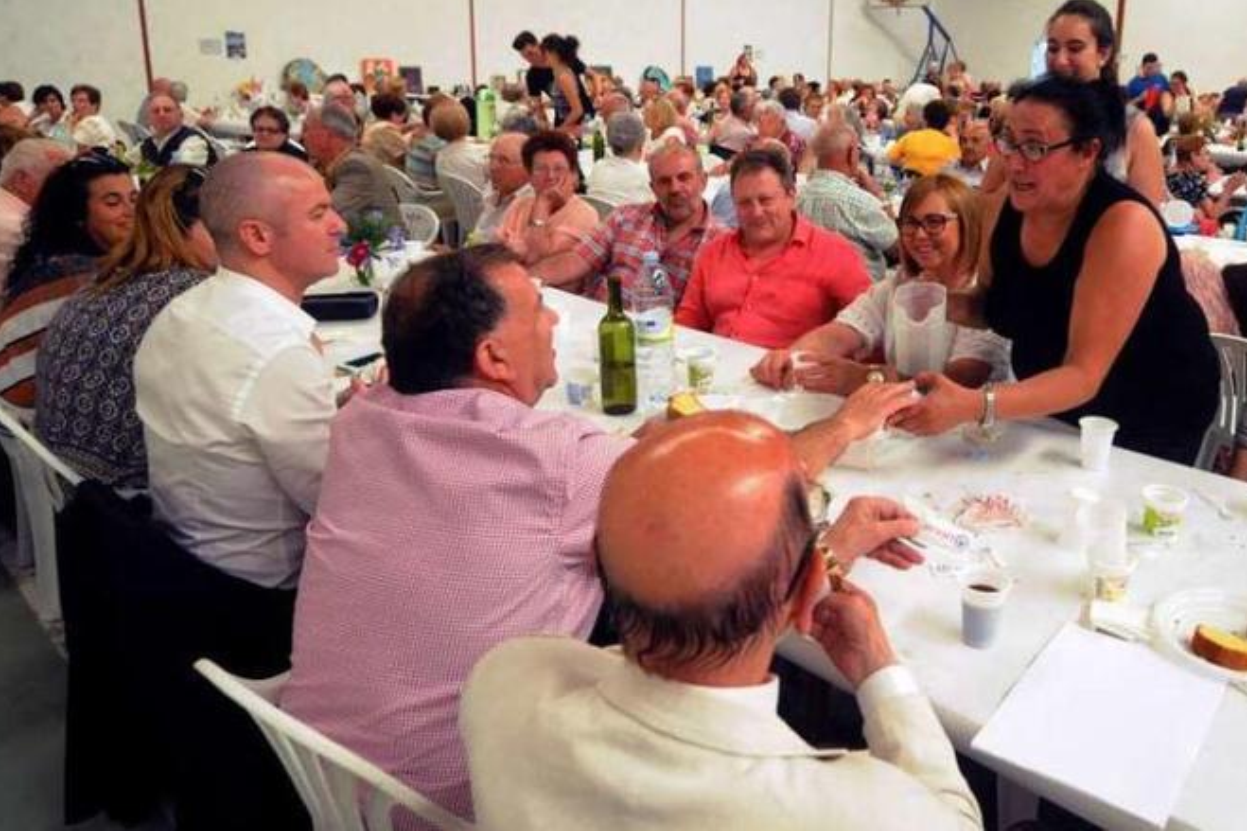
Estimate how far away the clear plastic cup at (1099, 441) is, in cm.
198.3
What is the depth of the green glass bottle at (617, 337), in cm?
242.6
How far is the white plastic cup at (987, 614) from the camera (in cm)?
141.8
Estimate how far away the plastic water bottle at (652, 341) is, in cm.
241.0
